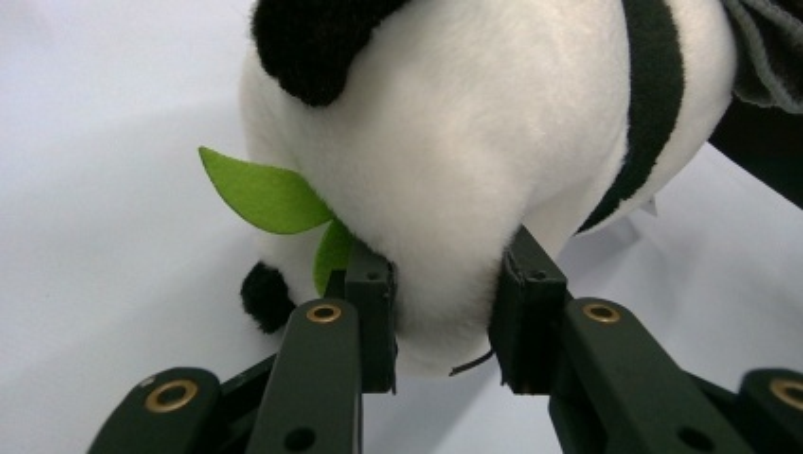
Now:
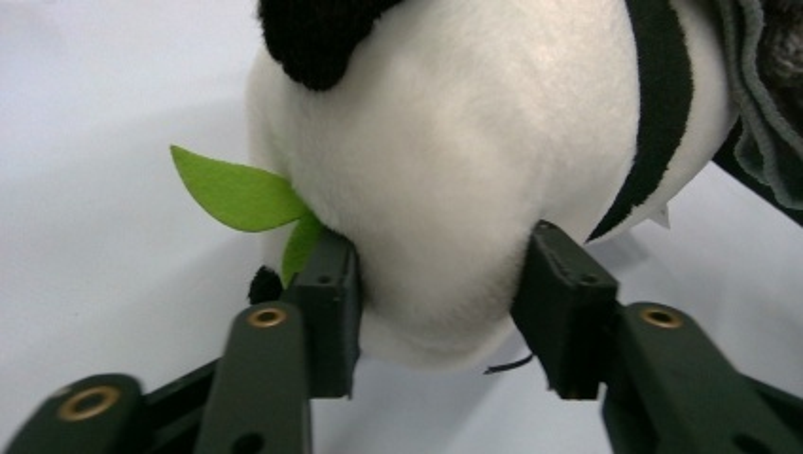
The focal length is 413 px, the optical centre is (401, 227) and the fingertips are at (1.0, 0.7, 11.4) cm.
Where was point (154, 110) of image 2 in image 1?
[146, 109]
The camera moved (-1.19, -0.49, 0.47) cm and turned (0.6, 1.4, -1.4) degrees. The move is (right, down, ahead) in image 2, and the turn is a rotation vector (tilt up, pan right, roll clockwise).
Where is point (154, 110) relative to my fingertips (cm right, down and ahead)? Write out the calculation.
In image 1: (146, 109)
Lens distortion: small
Corrected for the turn = (146, 109) rotated by (-0.6, -1.4, 1.4) degrees = (136, 105)
Parallax in x = 136 − 154 = -18 px
Pixels from centre = 136 − 401 = -265 px
Depth = (focal length × move right − pixels from centre × move ahead) ÷ parallax = (413 × (-1.19) − (-265) × 0.47) ÷ (-18) = (-491.47 − (-124.55)) ÷ (-18) = -366.92 ÷ (-18) = 20.4 cm
Right of the camera ≈ -12.4 cm
Down from the camera ≈ -5.8 cm
From the fingertips = (right, down, depth) − fingertips = (-12.4, -5.8, 20.4) − (1.0, 0.7, 11.4) = (-13.4, -6.5, 9.0) cm
Between the fingers? no
